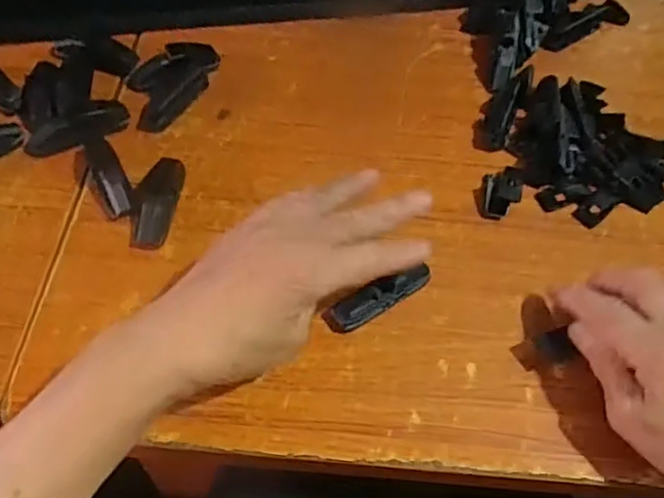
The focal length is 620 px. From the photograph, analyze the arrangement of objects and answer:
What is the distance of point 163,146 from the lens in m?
0.473

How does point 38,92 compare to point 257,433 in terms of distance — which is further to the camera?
point 38,92

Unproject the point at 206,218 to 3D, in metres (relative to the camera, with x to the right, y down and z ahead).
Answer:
(-0.089, -0.022, 0.438)

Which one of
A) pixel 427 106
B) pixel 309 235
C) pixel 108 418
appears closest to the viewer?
pixel 108 418

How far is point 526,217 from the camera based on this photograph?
1.498ft

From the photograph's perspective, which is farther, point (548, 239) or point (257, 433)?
point (548, 239)

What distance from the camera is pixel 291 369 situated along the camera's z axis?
0.375 m

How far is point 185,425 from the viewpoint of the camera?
0.352 meters

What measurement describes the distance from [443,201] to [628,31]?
304mm

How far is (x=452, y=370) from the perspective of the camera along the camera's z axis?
383mm

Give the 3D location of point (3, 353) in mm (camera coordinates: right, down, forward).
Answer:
(-199, 64, 374)

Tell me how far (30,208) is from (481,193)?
0.327 m

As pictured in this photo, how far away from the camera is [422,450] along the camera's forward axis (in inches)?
13.94

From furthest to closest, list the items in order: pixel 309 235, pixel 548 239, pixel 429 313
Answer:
pixel 548 239
pixel 429 313
pixel 309 235

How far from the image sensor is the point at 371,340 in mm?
390

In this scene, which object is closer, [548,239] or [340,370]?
[340,370]

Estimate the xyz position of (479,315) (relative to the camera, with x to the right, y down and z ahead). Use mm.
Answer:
(97, 44, 406)

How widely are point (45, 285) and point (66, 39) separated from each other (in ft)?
0.835

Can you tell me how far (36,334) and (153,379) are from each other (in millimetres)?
130

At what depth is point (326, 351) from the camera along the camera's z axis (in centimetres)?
38.3

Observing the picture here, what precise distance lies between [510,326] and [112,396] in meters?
0.249

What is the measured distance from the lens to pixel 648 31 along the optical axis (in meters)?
0.601

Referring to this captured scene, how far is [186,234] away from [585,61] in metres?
0.399
